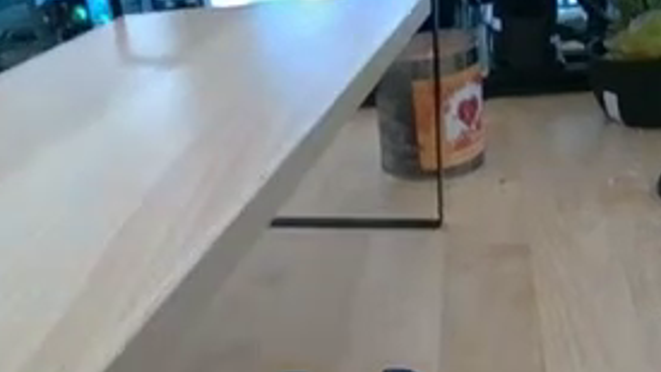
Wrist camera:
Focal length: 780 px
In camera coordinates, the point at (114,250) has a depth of 18.6 cm.
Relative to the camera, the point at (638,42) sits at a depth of 59.9 cm.
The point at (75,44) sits 43.4 cm from the camera.
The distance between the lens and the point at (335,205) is 55.3 cm.
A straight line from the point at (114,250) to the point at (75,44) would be 28.1 cm long.
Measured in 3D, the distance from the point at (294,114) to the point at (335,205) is 28.9 cm.
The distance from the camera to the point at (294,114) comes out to 26.8 cm.
